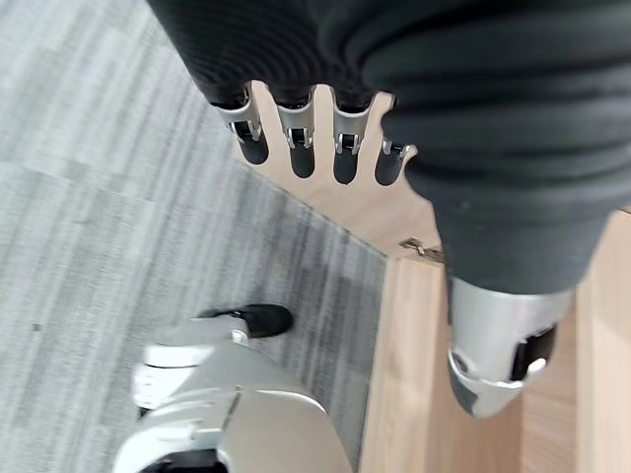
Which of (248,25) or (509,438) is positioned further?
(509,438)

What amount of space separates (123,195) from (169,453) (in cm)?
55.6

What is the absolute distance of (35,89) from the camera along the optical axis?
1.881ft

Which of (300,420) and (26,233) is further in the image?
(26,233)

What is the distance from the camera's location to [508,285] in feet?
0.211

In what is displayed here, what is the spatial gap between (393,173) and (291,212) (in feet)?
1.719

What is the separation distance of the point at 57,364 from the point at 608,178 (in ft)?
2.294

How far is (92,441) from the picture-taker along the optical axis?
0.502 metres

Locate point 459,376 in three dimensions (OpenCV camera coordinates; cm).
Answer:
(3.9, 3.5, 8.7)

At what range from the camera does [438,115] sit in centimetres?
5.4

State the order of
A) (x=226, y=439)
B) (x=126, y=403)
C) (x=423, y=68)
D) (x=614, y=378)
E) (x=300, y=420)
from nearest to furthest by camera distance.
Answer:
(x=423, y=68) → (x=226, y=439) → (x=300, y=420) → (x=614, y=378) → (x=126, y=403)

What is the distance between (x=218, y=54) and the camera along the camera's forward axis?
0.079 m

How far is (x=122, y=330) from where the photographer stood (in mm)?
543

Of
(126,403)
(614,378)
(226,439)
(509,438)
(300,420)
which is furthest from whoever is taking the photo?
(509,438)

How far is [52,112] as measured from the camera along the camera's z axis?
57.4 centimetres

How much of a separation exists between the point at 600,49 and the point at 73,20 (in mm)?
910

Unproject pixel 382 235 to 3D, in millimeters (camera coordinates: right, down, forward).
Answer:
(117, -34, 610)

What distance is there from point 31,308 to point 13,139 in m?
0.311

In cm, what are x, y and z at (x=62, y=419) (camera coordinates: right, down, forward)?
(-42.7, 27.5, 49.6)

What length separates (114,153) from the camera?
59.2cm

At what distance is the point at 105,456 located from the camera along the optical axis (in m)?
0.504

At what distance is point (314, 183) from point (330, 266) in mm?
194

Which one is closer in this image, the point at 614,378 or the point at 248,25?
the point at 248,25
